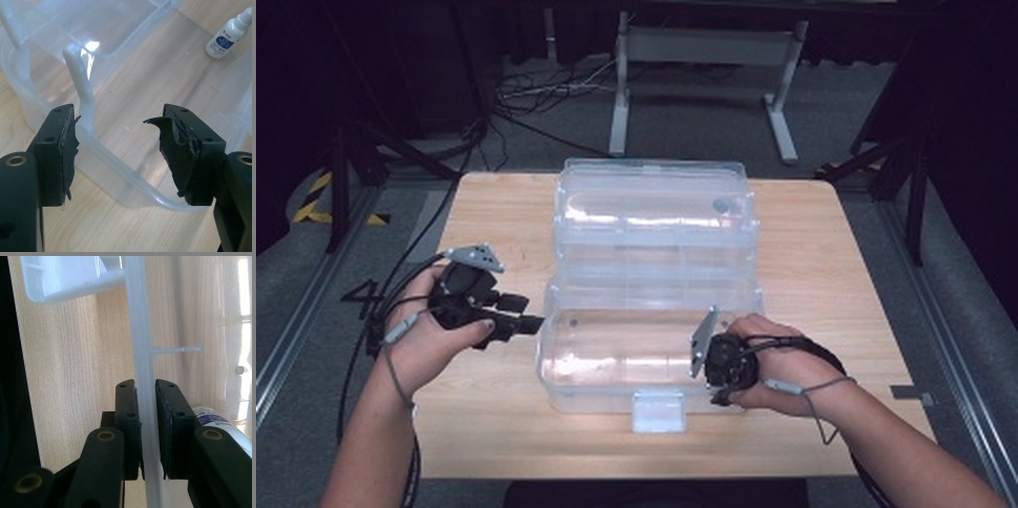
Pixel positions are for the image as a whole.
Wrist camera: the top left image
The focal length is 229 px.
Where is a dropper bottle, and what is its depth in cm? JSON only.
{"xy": [229, 32], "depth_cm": 30.4}
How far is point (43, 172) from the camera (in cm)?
8.1
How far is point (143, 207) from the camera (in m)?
0.244
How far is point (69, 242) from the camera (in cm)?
21.8
